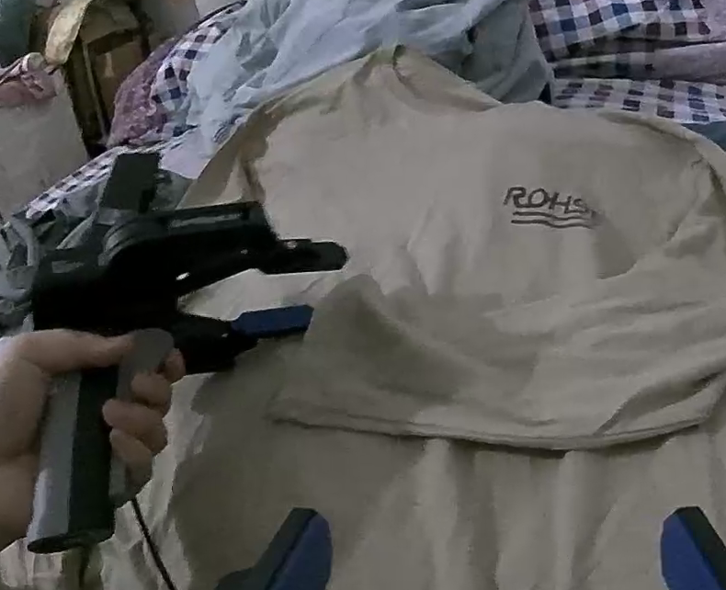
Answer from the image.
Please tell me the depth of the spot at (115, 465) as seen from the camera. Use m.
approx. 0.231 meters
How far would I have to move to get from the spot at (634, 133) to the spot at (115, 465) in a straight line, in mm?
approx. 496 millimeters
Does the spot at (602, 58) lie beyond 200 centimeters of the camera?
no
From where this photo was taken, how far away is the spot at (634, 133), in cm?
approx. 47.8 centimeters
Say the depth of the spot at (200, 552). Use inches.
approx. 11.2 inches
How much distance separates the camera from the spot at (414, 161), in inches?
approx. 21.2 inches
